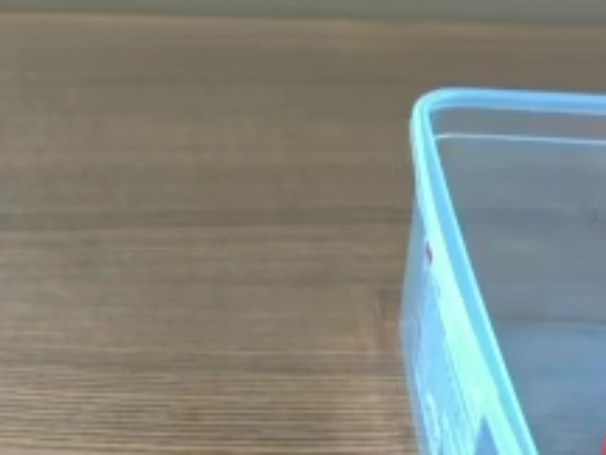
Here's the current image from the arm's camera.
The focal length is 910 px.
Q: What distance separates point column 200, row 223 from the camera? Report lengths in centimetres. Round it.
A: 42 centimetres.
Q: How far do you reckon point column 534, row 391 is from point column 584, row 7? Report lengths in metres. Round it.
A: The distance is about 0.37 metres.
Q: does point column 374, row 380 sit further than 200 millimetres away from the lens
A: yes
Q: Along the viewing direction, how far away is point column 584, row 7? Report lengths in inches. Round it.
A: Depth: 25 inches.
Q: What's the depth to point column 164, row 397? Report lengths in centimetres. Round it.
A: Roughly 33 centimetres from the viewpoint.
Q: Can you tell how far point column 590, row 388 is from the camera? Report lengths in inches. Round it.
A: Depth: 14 inches.
